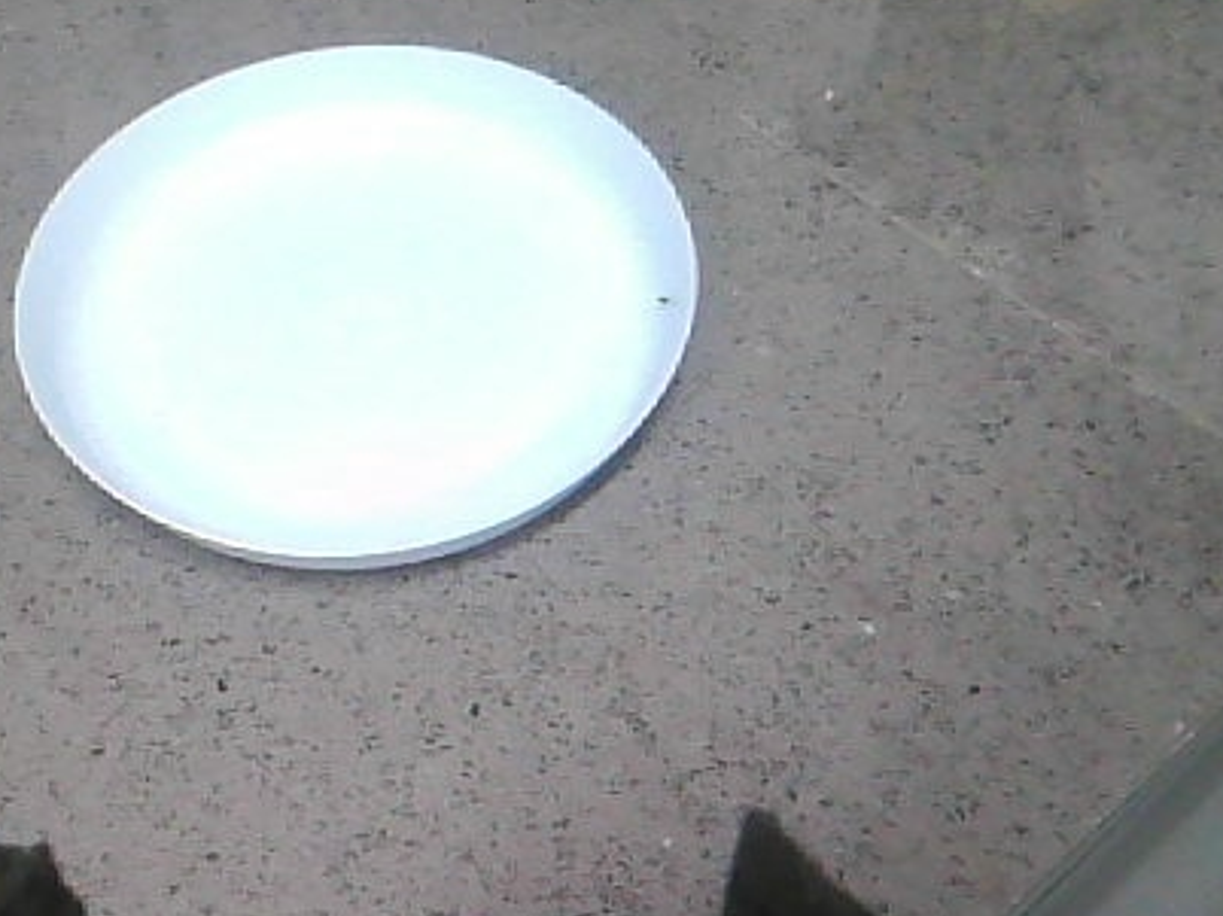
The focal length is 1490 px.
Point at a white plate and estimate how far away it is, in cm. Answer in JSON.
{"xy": [357, 531], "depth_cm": 37.4}
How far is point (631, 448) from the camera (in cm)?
38.9
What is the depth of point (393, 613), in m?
0.368
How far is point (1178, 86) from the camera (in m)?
0.444
